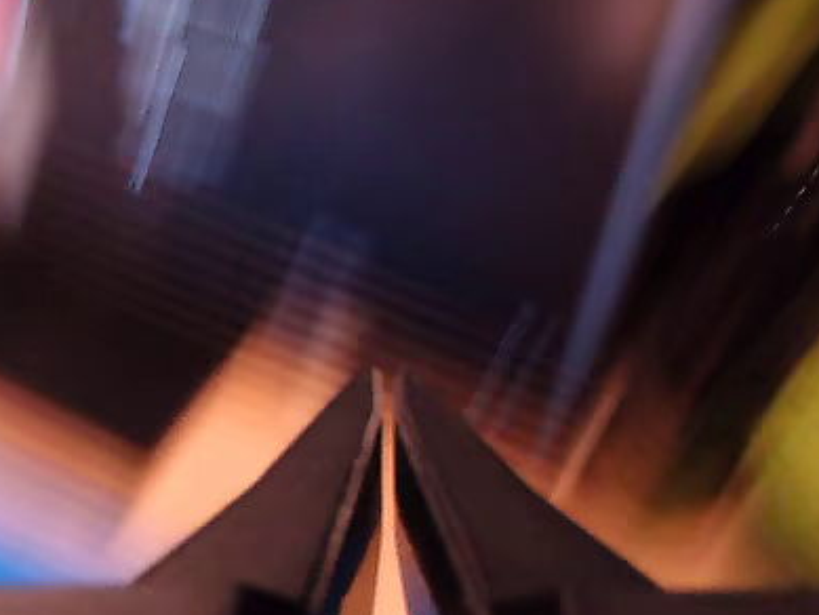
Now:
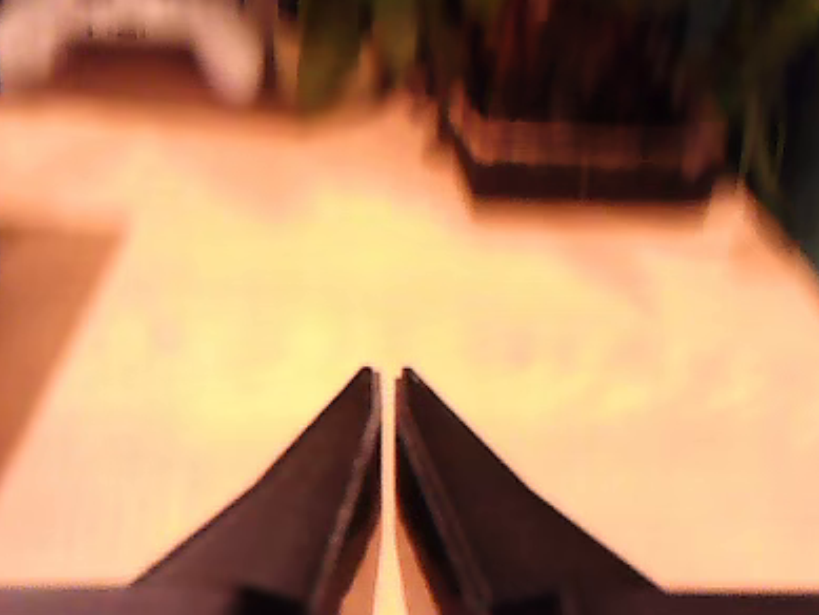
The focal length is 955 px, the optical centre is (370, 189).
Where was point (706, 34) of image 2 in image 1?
out of view
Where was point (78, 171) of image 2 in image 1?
out of view
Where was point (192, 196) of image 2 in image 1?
out of view
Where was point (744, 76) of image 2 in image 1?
out of view
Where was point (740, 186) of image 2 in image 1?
out of view
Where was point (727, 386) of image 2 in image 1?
out of view
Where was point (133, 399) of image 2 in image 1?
out of view
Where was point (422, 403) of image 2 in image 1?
on the gripper
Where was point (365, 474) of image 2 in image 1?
on the gripper
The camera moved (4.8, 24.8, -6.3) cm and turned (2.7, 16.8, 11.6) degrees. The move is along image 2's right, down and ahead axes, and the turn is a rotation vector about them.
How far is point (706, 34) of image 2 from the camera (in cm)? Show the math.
Match in image 1: out of view, so can't triangulate
Estimated depth ≈ 47.0 cm
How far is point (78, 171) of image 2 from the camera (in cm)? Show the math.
Match in image 1: out of view, so can't triangulate
Estimated depth ≈ 46.5 cm
